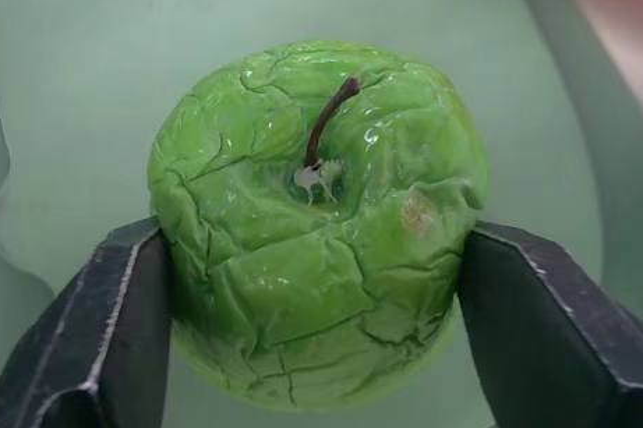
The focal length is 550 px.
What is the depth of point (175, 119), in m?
0.10
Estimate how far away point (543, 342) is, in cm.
6.9
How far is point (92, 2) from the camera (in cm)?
18.6
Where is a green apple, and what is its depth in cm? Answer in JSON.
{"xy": [317, 215], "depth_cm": 8.3}
